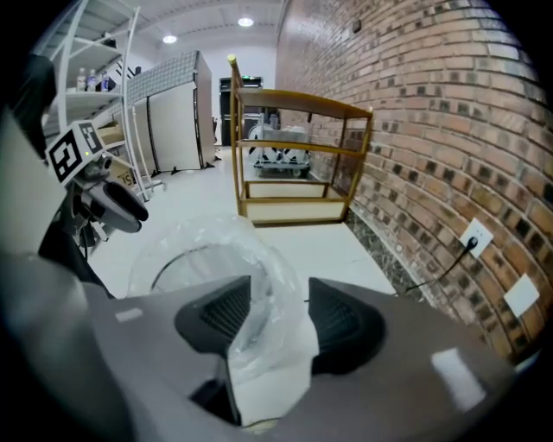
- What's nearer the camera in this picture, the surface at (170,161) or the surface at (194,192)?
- The surface at (194,192)
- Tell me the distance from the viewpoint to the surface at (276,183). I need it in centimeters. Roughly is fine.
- 89 cm
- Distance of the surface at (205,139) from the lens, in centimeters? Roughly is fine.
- 169 cm
